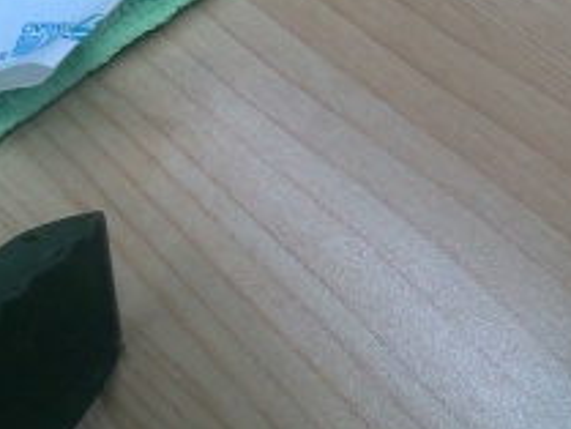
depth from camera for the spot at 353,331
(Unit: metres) Maybe 0.096 m.
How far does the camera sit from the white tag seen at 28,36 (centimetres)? 10.9 cm, roughly.
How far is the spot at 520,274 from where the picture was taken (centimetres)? I'd say 9.7 cm.
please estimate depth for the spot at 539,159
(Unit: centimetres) 10.6 cm or so.
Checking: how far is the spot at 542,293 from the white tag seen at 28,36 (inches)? Close to 3.9 in.
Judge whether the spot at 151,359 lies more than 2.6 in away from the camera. Yes
